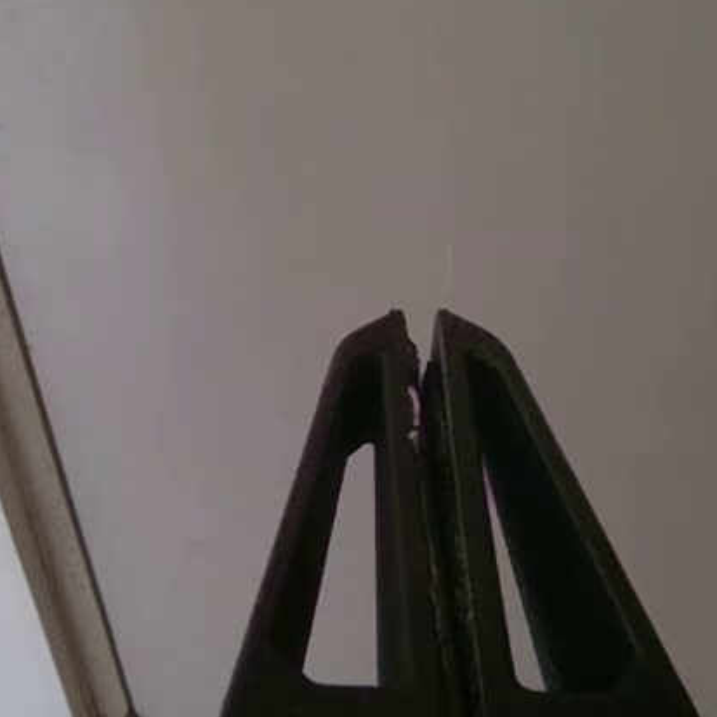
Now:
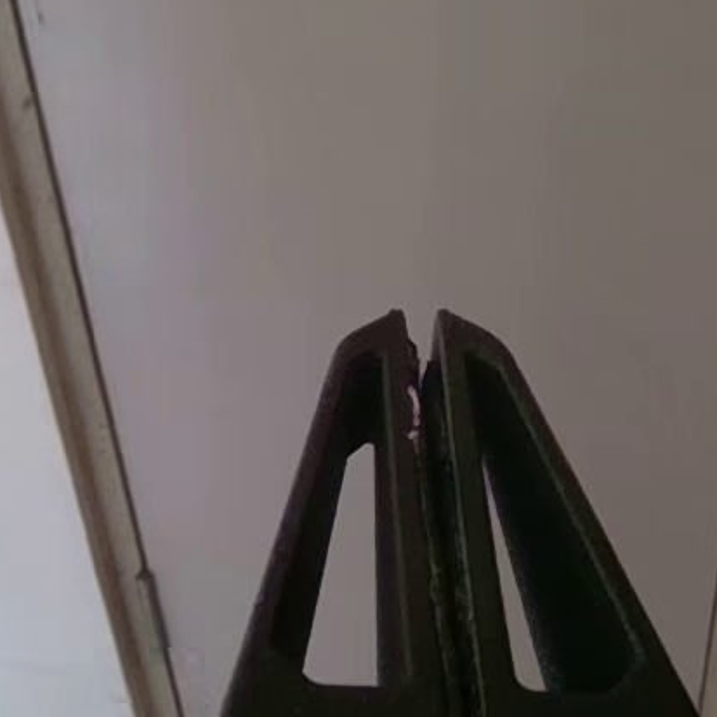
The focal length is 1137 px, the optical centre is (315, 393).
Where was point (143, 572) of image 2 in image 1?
[129, 715]
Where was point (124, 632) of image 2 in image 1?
out of view
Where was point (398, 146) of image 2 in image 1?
[417, 241]
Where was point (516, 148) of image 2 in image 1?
[559, 240]
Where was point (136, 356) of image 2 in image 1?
[112, 482]
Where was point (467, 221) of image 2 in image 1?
[501, 324]
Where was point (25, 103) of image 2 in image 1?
out of view
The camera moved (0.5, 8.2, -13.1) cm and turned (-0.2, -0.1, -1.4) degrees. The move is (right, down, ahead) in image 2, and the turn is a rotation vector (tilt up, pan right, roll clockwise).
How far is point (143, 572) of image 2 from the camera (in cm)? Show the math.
In image 1: (129, 715)
Lens distortion: small
With the camera's turn undone = (129, 715) rotated by (0.2, 0.1, 1.4) degrees = (123, 706)
Disparity in y = 706 − 572 = 134 px
Pixels from centre = 706 − 393 = 313 px
Depth = (focal length × move down − pixels from centre × move ahead) ÷ disparity = (1137 × 8.2 − 313 × (-13.1)) ÷ 134 = (9323.4 − (-4100.3)) ÷ 134 = 13423.7 ÷ 134 = 100.2 cm
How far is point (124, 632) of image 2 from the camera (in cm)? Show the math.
In image 1: out of view, so can't triangulate
Estimated depth ≈ 103.6 cm
